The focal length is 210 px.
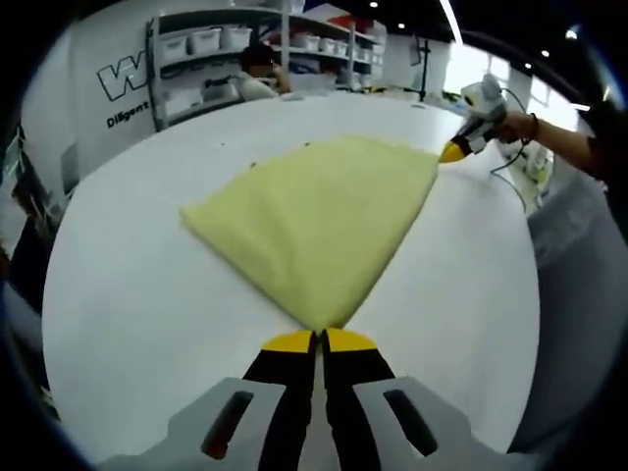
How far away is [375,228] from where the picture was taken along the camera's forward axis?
0.625 feet

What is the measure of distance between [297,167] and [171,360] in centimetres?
27.1

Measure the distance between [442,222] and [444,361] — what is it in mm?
161

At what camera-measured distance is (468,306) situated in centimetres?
13.7

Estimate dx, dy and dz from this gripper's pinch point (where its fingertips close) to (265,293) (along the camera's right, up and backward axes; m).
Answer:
(-0.037, 0.006, -0.025)

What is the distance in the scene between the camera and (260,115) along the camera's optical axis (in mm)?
604

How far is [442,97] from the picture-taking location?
2648 millimetres

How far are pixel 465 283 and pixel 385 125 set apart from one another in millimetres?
533

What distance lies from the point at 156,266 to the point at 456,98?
432.8 cm

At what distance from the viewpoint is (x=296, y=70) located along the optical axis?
2.56 metres

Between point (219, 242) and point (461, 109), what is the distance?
147.62 inches

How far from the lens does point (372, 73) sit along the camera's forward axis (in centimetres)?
345.7

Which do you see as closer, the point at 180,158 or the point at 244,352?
the point at 244,352

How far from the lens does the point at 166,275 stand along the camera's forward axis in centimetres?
15.4

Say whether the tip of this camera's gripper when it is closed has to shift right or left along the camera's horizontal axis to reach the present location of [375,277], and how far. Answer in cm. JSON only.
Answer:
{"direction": "right", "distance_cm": 4.8}

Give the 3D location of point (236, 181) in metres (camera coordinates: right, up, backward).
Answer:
(-0.109, 0.073, -0.259)

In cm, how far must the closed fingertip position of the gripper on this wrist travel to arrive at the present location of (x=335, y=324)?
1.5

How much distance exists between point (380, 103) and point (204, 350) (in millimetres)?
1226

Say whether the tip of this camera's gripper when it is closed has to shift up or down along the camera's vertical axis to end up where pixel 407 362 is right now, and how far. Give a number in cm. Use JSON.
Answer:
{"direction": "down", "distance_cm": 3.5}

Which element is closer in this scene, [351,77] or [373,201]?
[373,201]

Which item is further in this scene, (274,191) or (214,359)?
(274,191)

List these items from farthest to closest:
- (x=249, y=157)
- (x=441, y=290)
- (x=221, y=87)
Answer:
(x=221, y=87) → (x=249, y=157) → (x=441, y=290)

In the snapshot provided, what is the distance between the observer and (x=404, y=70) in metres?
3.51

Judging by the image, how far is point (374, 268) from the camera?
16.2cm

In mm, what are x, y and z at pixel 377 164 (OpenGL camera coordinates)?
(91, 108, -297)

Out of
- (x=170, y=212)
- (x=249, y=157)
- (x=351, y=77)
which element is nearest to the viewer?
(x=170, y=212)

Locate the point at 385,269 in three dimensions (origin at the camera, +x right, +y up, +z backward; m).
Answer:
(0.056, -0.028, -0.166)
